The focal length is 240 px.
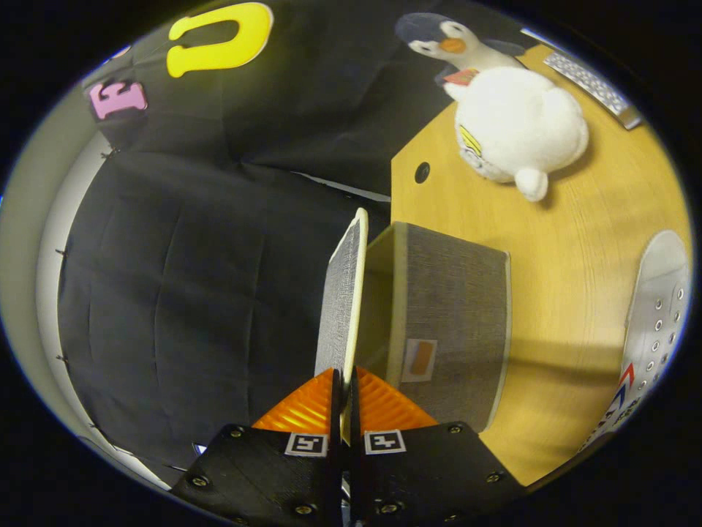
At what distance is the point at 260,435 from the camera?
60 mm

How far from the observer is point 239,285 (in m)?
0.839

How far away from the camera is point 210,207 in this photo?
84.7 centimetres

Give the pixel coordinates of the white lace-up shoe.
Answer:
(656, 321)

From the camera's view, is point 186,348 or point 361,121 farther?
point 186,348

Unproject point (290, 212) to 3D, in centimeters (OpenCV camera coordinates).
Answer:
(-24.1, -23.7, 92.7)

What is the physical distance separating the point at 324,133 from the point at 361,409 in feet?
2.621

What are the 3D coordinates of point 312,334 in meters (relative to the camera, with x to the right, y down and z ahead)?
(-0.147, 0.313, 0.875)

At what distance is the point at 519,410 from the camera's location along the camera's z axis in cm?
17.3

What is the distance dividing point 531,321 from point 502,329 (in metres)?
0.039

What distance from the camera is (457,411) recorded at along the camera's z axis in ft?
0.590

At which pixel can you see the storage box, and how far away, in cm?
(455,315), 20.1 cm

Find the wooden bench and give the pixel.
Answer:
(564, 242)

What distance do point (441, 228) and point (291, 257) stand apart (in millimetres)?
635

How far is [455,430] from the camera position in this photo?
0.202ft

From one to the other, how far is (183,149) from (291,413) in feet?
3.766

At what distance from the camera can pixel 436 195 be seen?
449mm

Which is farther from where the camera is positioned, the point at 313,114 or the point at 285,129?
the point at 285,129

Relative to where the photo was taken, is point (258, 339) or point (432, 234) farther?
point (258, 339)

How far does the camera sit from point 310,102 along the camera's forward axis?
20.27 inches
